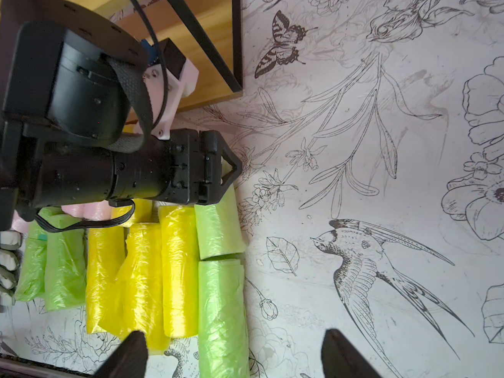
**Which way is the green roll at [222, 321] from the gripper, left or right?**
left

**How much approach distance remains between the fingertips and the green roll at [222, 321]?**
12.7 cm

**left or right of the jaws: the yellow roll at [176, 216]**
left

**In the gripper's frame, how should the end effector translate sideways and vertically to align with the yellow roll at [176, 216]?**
left: 7.2 cm and down: 7.3 cm

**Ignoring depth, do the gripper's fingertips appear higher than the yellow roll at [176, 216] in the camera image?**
no

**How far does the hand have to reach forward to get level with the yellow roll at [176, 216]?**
21.3 cm

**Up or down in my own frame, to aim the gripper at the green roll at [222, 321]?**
down

